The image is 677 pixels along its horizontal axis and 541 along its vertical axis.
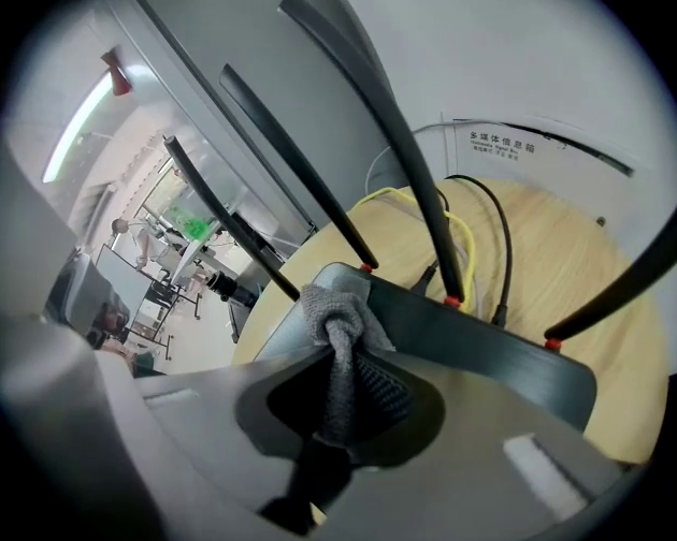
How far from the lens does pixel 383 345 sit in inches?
4.41

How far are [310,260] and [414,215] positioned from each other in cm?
17.6

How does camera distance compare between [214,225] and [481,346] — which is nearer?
[481,346]

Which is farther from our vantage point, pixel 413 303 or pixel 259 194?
pixel 259 194

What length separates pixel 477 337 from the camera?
78 millimetres

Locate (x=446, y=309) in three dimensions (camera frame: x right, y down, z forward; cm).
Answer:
(7.3, 2.7, 9.7)

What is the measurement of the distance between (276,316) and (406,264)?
0.630 feet

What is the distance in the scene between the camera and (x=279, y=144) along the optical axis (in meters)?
0.083

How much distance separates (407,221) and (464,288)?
125 millimetres

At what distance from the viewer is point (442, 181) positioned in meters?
0.226

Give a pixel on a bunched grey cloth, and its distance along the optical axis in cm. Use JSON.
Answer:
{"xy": [336, 322], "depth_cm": 10.8}

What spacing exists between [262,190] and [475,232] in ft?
1.080

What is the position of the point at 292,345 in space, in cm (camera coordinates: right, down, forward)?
(-4.2, 6.8, 13.8)

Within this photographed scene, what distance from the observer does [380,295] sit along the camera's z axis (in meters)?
0.126

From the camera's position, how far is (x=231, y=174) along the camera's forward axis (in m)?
0.230

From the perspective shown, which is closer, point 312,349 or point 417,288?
point 312,349

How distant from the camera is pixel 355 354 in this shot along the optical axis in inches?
3.73

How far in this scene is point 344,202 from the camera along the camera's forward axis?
407 mm
